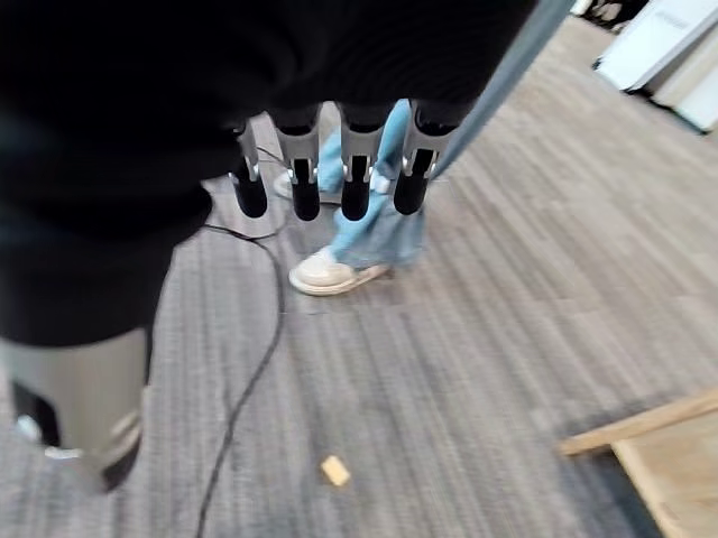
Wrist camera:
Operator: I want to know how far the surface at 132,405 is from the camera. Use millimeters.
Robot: That's 99 mm.
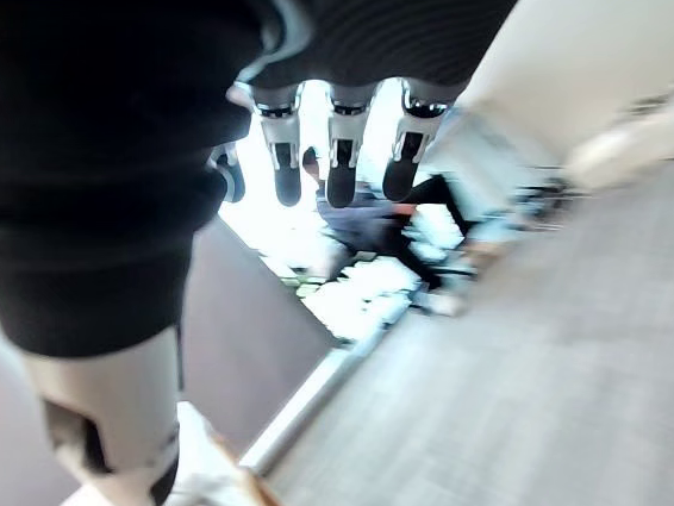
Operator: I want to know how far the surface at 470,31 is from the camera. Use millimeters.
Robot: That's 77 mm.
